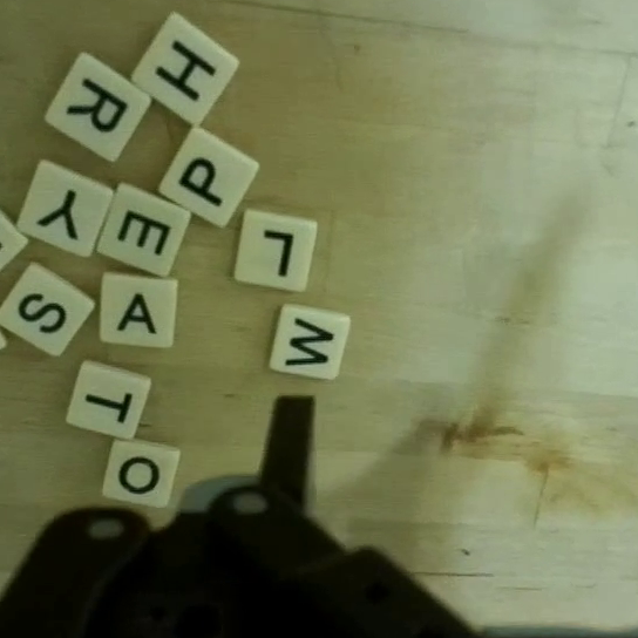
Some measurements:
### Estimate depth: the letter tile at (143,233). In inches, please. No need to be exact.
approx. 8 in

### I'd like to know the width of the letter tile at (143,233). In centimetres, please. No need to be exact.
approx. 2 cm

